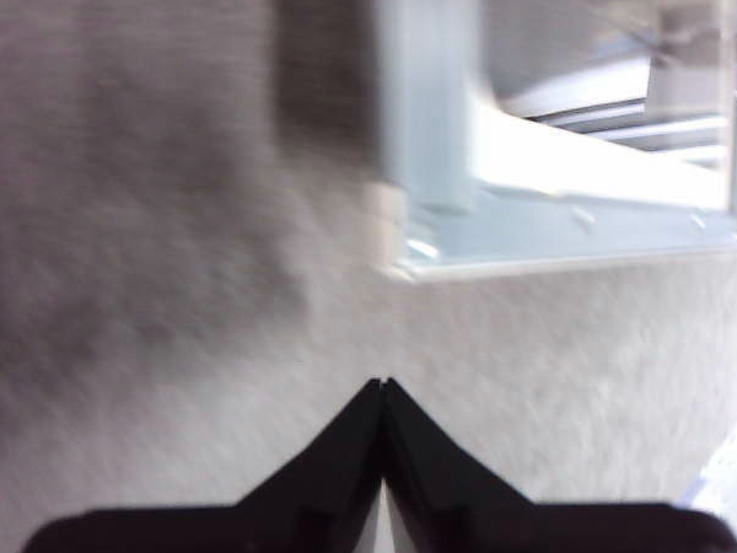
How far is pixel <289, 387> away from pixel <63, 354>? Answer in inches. 2.4
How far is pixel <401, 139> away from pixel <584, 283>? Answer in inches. 8.1
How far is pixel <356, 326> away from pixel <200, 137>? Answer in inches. 2.9
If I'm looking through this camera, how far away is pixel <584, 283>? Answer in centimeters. 28.9
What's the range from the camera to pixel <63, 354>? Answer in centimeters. 11.9
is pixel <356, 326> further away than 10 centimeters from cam Yes.
